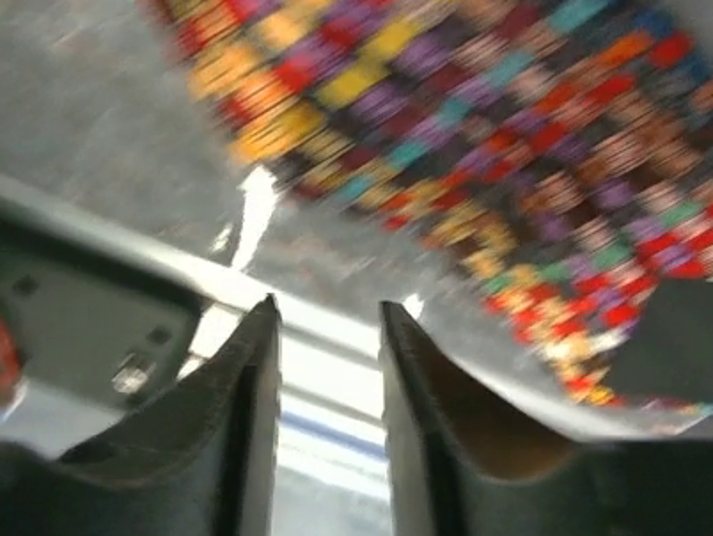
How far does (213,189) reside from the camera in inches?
6.70

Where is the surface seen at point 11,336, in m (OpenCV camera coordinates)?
(-0.111, 0.022, 0.220)

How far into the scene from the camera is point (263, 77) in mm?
114

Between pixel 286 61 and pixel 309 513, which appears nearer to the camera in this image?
pixel 286 61

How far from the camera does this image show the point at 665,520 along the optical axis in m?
0.03

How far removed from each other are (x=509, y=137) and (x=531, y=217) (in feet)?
0.08

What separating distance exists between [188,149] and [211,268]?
0.136ft

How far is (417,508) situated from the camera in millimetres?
82

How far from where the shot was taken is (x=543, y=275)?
161mm

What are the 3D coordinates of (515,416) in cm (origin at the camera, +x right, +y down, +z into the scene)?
(2.0, 1.8, 8.8)

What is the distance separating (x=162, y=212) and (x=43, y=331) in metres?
0.07

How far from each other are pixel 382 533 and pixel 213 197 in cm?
19.0

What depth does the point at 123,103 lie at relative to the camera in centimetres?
15.5

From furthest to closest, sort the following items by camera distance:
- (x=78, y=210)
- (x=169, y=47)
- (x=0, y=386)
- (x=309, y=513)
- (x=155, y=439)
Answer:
(x=309, y=513), (x=0, y=386), (x=78, y=210), (x=169, y=47), (x=155, y=439)

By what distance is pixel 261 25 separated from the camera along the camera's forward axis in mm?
106

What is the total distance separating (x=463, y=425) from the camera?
3.32 inches

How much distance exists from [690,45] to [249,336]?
0.10 meters

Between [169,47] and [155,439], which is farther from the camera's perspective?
[169,47]

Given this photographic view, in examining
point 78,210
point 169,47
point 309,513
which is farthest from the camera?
point 309,513

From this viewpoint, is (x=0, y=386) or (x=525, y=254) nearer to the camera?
(x=525, y=254)

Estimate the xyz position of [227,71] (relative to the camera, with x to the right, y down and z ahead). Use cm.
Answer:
(-2.2, -3.3, 11.6)

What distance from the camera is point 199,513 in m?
0.06

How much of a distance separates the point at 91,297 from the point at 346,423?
0.09 metres
